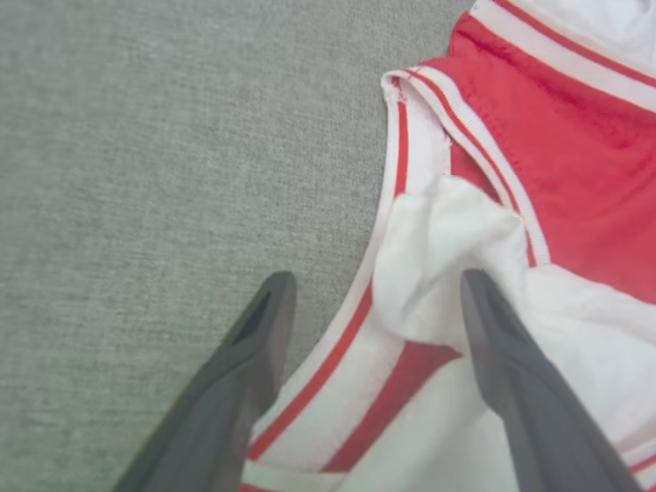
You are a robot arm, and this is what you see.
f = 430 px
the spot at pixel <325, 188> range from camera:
15 centimeters
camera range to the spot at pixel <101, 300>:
12 centimeters
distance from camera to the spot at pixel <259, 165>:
15 centimeters
